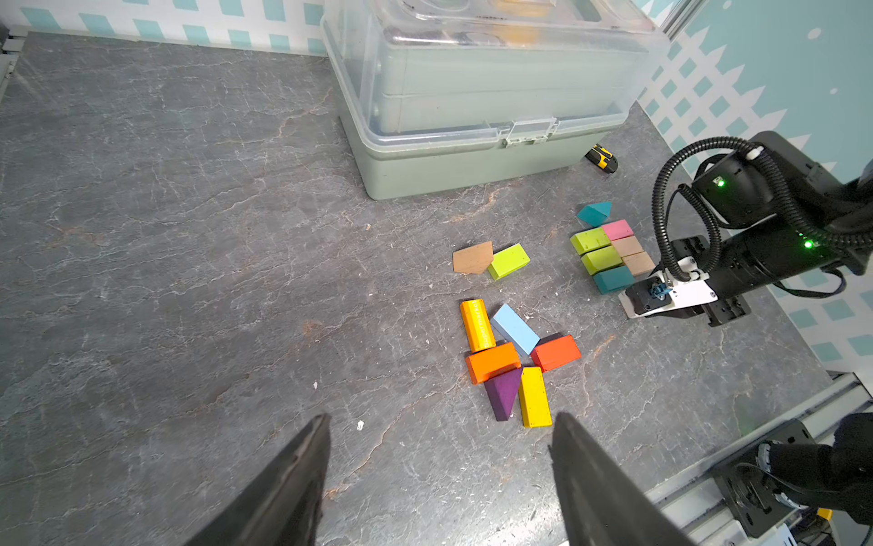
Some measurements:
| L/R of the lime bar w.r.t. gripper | right |
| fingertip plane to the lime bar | 12.4 inches |
